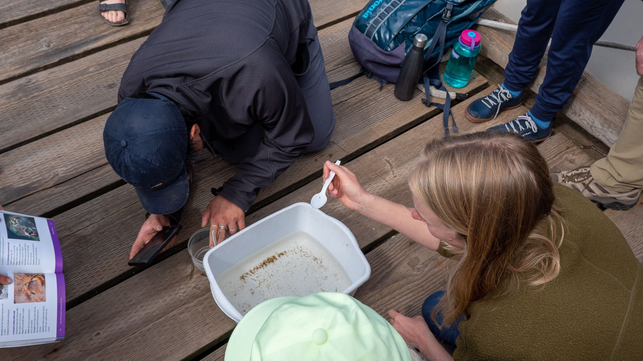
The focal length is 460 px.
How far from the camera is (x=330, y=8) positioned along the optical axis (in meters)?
2.12

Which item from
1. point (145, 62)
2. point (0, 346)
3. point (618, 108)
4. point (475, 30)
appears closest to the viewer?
point (0, 346)

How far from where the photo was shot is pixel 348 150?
1.67m

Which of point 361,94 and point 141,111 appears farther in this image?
point 361,94

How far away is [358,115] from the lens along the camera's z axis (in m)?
1.78

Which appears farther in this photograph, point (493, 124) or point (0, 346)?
point (493, 124)

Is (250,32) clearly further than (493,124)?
No

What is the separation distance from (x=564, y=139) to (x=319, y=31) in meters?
1.10

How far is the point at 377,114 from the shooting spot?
179 centimetres

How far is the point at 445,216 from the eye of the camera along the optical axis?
88 cm

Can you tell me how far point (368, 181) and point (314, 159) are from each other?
214 mm

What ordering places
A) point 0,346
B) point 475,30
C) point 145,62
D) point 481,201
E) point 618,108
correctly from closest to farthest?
1. point 481,201
2. point 0,346
3. point 145,62
4. point 618,108
5. point 475,30

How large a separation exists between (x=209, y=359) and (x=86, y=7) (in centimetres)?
168

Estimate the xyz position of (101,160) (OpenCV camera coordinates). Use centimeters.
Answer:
(-76, -7, 158)

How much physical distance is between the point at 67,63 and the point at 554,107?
1.88 metres

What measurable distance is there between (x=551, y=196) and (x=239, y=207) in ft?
2.77

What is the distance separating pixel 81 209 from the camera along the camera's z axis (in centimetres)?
146

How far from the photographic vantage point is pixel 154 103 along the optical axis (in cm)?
107

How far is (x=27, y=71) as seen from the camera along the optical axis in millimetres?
1810

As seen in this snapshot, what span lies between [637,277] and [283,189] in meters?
1.02

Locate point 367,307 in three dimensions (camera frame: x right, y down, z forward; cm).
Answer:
(8, 22, 78)

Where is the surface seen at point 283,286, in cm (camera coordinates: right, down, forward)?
(-11, 32, 137)

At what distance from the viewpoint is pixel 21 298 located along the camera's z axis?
1.09 m
